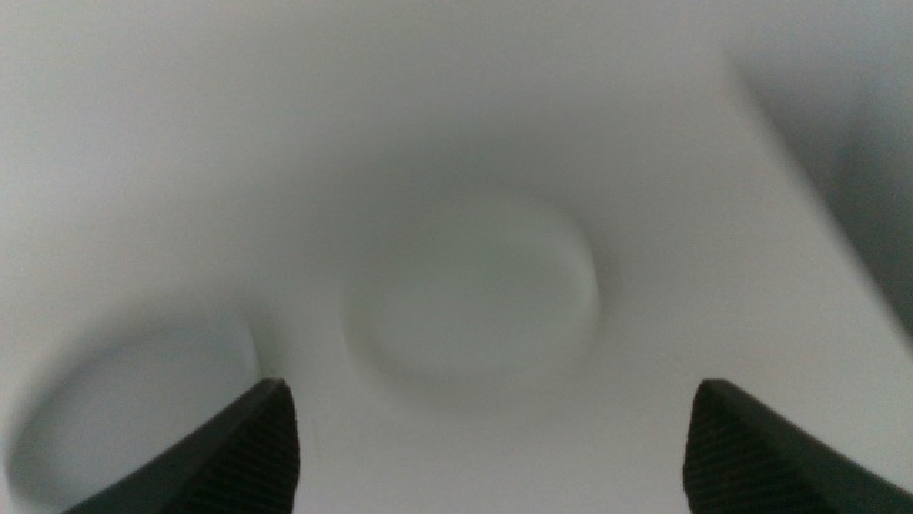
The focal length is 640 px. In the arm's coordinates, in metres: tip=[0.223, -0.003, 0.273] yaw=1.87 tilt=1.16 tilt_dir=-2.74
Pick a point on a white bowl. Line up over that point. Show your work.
White bowl: at (471, 291)
Going straight down, the gripper lands: below the image
Offset right in the image ≈ -0.056 m
Offset up in the image ≈ 0.275 m
Image right, in the arm's axes = (cos(yaw), sin(yaw)) = (cos(1.87), sin(1.87)) = (-0.295, 0.956)
Image up, in the arm's axes = (-sin(yaw), cos(yaw)) = (-0.956, -0.295)
Move = offset right · image right + offset up · image up = -0.056 · (-0.295, 0.956) + 0.275 · (-0.956, -0.295) = (-0.246, -0.135) m
Target = tip + move = (0.223, -0.003) + (-0.246, -0.135) = (-0.023, -0.138) m
Distance to move = √((-0.246)² + (-0.135)²) = 0.281 m
Lined up already (within 0.02 m)? 0.281 ≥ 0.02, so no
